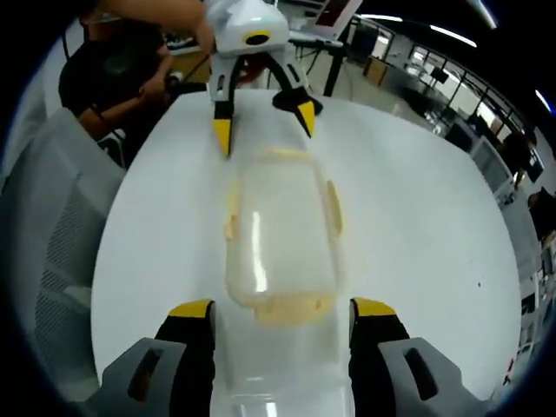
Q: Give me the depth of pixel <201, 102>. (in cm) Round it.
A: 32 centimetres
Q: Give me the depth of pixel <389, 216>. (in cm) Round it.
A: 21 centimetres
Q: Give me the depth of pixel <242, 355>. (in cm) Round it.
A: 12 centimetres
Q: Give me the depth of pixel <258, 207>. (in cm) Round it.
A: 20 centimetres
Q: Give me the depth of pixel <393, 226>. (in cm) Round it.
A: 21 centimetres
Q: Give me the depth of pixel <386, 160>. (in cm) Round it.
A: 28 centimetres
